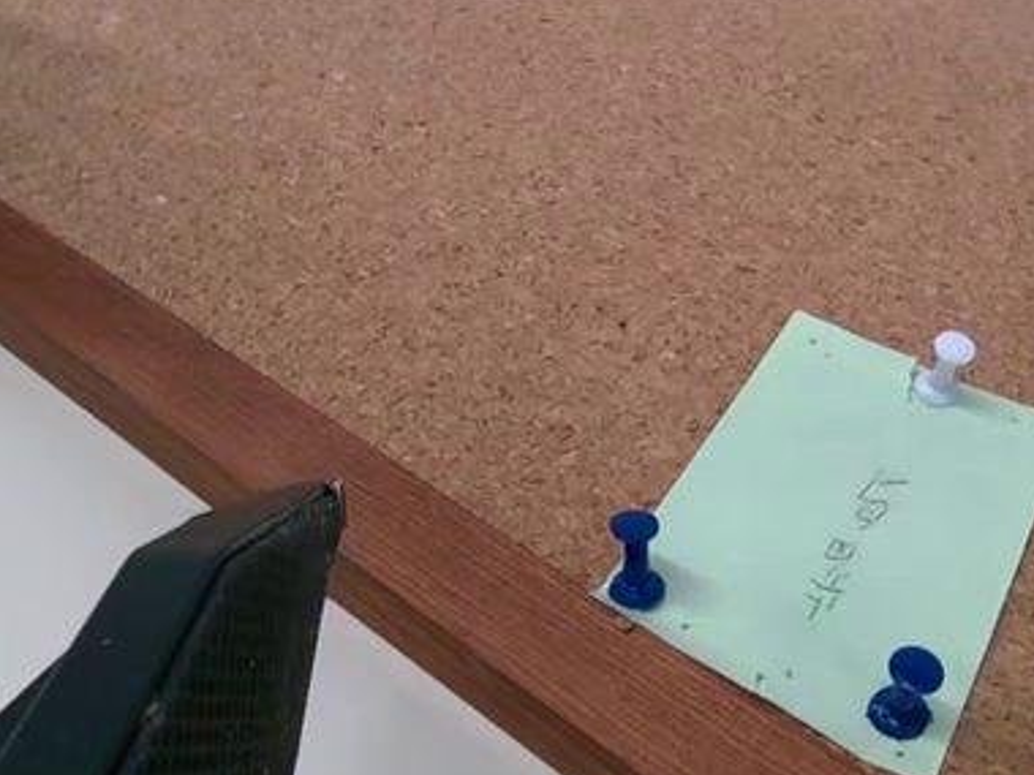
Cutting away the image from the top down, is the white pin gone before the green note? yes
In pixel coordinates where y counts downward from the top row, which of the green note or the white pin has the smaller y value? the white pin
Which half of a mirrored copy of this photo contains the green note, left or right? left
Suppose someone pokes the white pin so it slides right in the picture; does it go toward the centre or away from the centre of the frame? away from the centre
